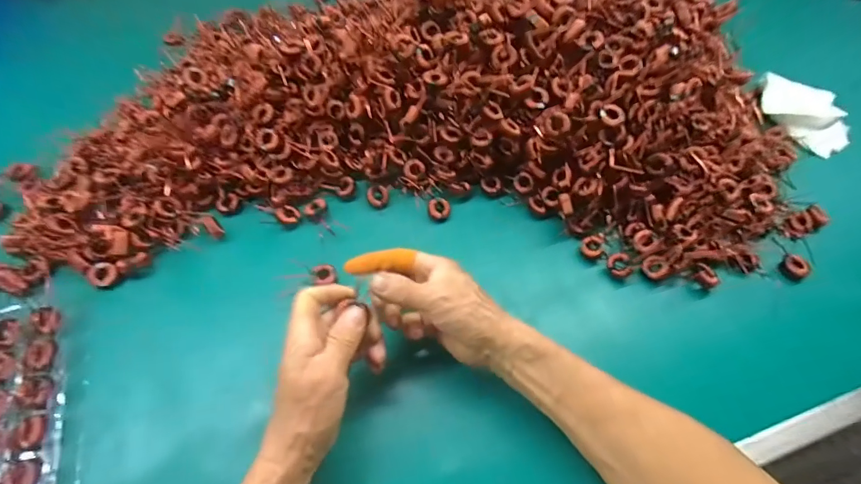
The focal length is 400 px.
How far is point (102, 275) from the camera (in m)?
0.407
